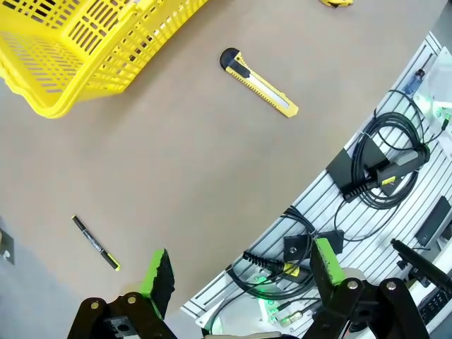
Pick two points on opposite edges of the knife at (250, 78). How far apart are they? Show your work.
Physical size ~ 14.5 cm
Edges: (222, 51), (291, 117)
Size in pixels = sqrt((291 - 222)**2 + (117 - 51)**2) = 95 px
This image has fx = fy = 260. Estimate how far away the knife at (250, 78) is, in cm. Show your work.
Distance = focal length * physical size / size in pixels = 260 * 14.5 / 95 = 39.7 cm
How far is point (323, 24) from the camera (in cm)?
35.5
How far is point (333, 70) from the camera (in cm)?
37.0
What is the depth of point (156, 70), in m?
0.376
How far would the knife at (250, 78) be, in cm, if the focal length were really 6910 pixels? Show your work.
Distance = focal length * physical size / size in pixels = 6910 * 14.5 / 95 = 1054.7 cm
